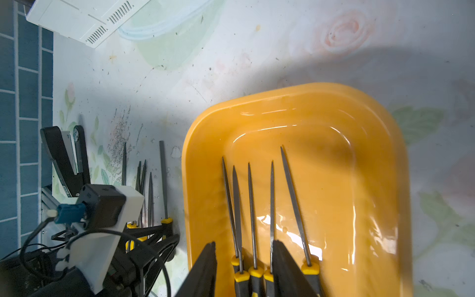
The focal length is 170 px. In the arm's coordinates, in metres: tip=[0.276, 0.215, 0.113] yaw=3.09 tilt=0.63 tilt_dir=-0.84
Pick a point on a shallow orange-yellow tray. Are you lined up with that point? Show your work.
Shallow orange-yellow tray: pixel (337, 132)
Spot straight below the gripper: (282, 200)
Offset right in the picture: about 0.051 m
Offset up in the picture: about 0.068 m
Picture right, in the arm's axes = (cos(yaw), sin(yaw)) = (cos(3.09), sin(3.09)) = (-0.999, 0.052)
Picture up, in the arm's axes = (-sin(yaw), cos(yaw)) = (-0.052, -0.999)
Move = offset right * picture right + offset up * picture up = 0.051 * (-0.999, 0.052) + 0.068 * (-0.052, -0.999) = (-0.054, -0.065) m
Goal = tip + move = (0.276, 0.215) + (-0.054, -0.065) = (0.222, 0.150) m
Distance to move = sqrt((-0.054)^2 + (-0.065)^2) = 0.085 m
Lined up (within 0.02 m)? 0.085 >= 0.02, so no
